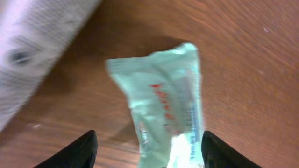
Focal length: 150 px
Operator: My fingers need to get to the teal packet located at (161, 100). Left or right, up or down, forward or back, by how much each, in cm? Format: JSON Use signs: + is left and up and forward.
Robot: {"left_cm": -1.2, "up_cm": 0.1, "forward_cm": 4.7}
